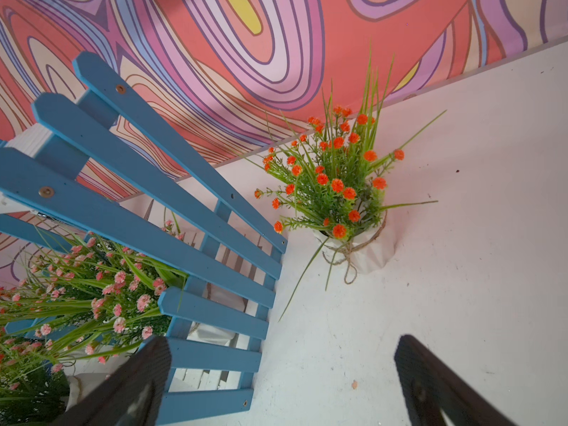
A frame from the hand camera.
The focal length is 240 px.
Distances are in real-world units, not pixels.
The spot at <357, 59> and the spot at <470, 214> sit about 28.5 cm from each other.
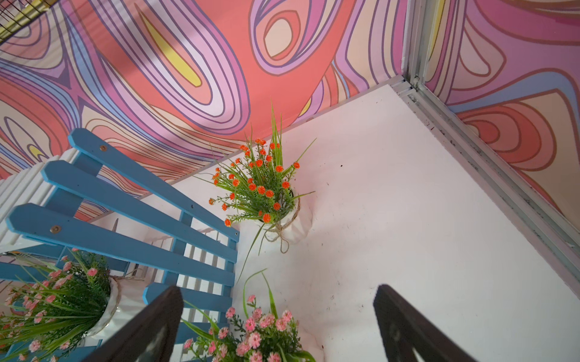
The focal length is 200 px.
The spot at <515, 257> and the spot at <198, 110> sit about 60.3 cm from each other.
